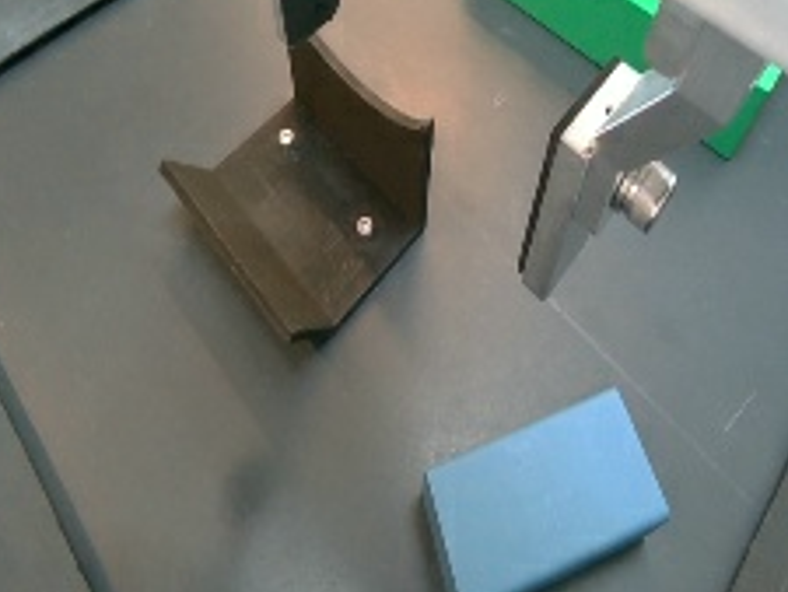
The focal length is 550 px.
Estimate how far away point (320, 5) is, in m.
0.183
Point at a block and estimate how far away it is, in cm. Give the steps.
Pixel: (516, 516)
Edges: (439, 551), (645, 460)
Span in pixels = sqrt((645 - 439)^2 + (551 - 460)^2) = 225 px
Real span: about 10.0 cm
Depth = focal length * real span / span in pixels = 550 * 10.0 / 225 = 24.4 cm
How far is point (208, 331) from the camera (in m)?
0.313
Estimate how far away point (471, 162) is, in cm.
36.8
